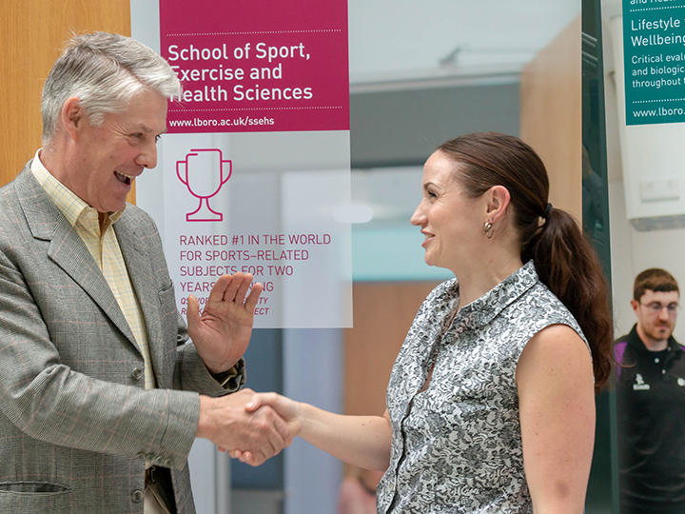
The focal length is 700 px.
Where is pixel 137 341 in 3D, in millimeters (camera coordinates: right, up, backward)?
(-493, -202, -1661)

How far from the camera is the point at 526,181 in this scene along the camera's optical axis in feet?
5.34

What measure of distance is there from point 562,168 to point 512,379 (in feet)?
4.15

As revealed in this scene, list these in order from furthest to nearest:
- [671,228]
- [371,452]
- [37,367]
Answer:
[671,228] > [371,452] > [37,367]

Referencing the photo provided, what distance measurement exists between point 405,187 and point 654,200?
864 mm

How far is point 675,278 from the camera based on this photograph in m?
2.52

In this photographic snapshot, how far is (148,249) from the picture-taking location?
185 cm

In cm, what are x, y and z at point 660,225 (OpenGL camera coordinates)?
(111, 11, -252)

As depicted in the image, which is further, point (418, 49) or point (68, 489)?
point (418, 49)

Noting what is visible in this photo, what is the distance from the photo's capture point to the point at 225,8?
2.56m

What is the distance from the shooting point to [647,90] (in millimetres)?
2513

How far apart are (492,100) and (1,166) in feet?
6.17

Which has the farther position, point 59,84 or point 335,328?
point 335,328

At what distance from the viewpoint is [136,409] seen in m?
1.44

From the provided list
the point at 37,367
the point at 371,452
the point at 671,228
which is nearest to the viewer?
the point at 37,367

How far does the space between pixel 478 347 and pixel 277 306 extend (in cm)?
118

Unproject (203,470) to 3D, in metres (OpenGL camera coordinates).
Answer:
(-0.53, -0.82, -2.66)

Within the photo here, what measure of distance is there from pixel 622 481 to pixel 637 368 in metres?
0.40

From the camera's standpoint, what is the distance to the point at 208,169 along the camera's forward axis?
2.59 m

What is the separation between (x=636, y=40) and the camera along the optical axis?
251 centimetres

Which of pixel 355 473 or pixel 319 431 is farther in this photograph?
pixel 355 473

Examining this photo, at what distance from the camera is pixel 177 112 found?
8.48ft

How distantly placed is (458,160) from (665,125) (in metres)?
1.24
